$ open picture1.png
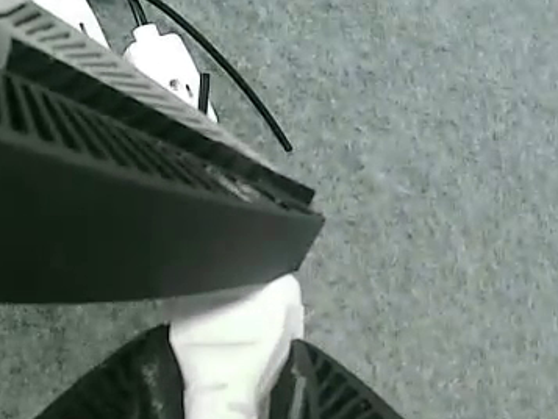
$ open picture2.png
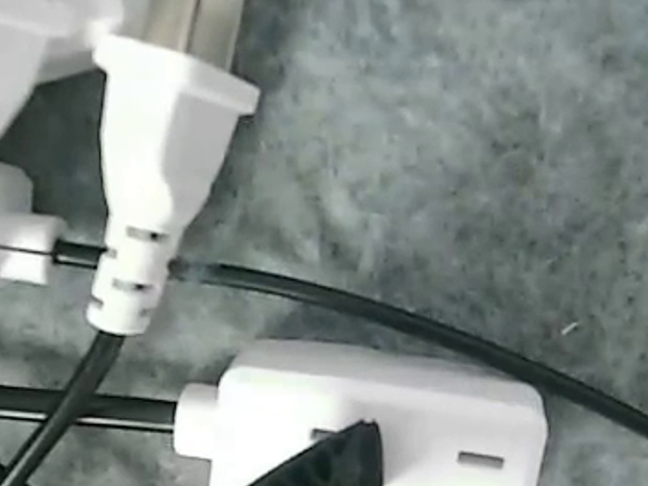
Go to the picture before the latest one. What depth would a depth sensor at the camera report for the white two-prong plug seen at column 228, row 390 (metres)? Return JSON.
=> {"result_m": 0.123}
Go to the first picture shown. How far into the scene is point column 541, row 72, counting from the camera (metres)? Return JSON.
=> {"result_m": 0.518}
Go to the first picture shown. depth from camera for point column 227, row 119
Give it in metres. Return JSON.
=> {"result_m": 0.384}
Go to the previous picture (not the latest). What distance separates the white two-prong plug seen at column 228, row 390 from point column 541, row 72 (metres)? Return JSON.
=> {"result_m": 0.459}
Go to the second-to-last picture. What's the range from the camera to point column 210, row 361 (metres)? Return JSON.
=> {"result_m": 0.124}
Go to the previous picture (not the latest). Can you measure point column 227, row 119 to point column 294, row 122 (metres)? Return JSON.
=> {"result_m": 0.043}
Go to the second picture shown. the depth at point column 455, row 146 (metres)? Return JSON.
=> {"result_m": 0.128}
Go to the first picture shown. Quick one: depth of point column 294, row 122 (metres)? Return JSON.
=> {"result_m": 0.406}
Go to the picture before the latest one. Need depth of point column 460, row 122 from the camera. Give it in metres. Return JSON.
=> {"result_m": 0.466}
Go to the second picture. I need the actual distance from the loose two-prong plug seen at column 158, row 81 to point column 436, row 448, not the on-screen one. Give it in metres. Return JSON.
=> {"result_m": 0.064}
